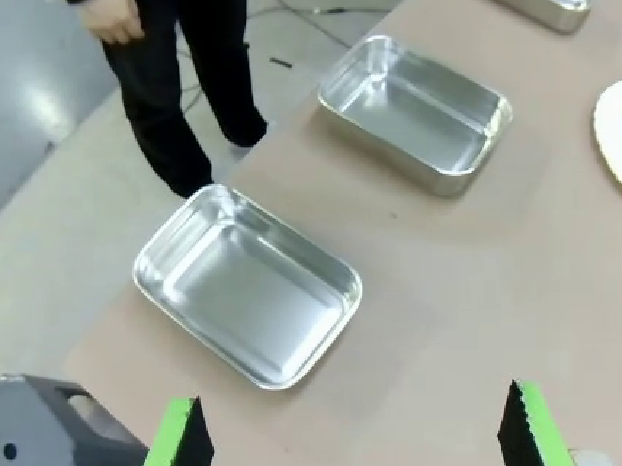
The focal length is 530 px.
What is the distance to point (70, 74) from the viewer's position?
75.02 inches

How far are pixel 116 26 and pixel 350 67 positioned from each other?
1.510ft

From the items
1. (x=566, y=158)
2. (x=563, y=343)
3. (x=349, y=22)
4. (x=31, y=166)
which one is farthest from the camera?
(x=349, y=22)

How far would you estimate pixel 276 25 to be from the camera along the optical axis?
1912 millimetres

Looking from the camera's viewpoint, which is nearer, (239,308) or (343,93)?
(239,308)

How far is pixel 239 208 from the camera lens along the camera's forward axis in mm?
497

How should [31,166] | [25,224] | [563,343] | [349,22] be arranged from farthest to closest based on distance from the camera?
[349,22] > [31,166] > [25,224] > [563,343]

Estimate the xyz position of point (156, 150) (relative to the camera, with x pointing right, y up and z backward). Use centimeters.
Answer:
(-40.1, 21.8, -131.9)

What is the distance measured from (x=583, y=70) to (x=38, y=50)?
2.158m

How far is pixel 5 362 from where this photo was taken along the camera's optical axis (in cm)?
140.6

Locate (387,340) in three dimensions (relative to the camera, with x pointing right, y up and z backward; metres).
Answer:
(0.069, -0.097, -0.468)

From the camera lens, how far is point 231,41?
120.4 cm

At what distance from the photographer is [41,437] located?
33.77 inches

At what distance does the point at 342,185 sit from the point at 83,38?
192.8 cm

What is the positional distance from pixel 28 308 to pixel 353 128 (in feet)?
4.516

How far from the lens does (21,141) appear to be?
5.823 ft

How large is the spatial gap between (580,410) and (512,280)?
5.62 inches

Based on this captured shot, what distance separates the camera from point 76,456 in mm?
848

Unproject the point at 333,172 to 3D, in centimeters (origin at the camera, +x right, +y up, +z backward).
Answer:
(2.4, 6.4, -55.2)

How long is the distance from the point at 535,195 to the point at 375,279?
0.663ft

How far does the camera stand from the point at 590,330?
0.459 m

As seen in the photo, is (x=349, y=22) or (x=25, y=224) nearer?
(x=25, y=224)

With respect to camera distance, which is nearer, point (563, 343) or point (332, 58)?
point (563, 343)
